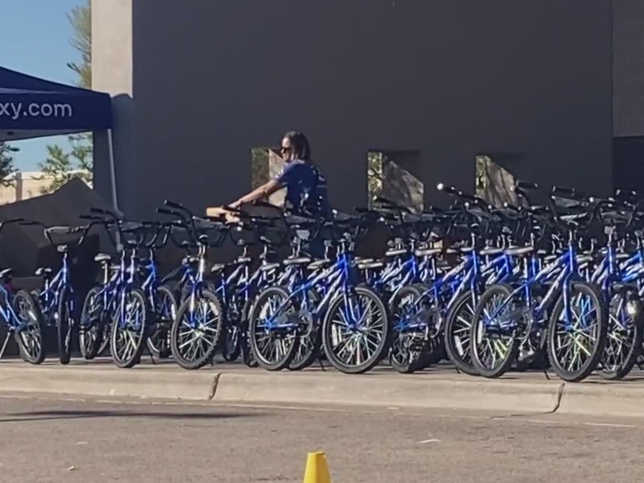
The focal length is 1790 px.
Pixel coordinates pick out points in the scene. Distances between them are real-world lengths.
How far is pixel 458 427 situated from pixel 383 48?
1020 centimetres

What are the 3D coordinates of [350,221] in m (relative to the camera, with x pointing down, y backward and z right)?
(-0.16, -14.46, 0.23)

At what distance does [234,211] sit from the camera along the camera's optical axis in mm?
14773

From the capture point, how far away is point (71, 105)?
1803cm

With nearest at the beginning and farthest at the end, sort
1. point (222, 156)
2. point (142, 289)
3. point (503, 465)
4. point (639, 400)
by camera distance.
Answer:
point (503, 465)
point (639, 400)
point (142, 289)
point (222, 156)

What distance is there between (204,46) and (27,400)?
6130 mm

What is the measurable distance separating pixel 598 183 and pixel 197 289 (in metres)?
9.62

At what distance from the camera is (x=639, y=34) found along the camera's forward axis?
22711mm

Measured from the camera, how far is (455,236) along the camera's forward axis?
15.9m

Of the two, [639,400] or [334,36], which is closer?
[639,400]

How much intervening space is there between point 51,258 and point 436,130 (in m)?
6.11

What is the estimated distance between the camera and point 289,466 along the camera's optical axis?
9723 millimetres

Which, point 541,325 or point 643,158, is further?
point 643,158

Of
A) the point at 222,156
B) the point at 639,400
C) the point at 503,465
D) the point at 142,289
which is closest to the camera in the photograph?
the point at 503,465

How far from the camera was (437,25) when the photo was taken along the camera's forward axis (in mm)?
21428

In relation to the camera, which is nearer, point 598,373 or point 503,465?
point 503,465

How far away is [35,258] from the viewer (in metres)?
16.9

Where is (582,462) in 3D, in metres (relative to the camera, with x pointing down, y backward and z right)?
(1.18, -9.57, 1.39)

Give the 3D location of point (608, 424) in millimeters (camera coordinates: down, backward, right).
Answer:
(1159, -11353, 1815)

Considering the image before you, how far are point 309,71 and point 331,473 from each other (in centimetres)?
1131

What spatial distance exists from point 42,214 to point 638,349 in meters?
7.12

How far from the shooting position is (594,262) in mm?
12731

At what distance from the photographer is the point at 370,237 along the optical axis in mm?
18296
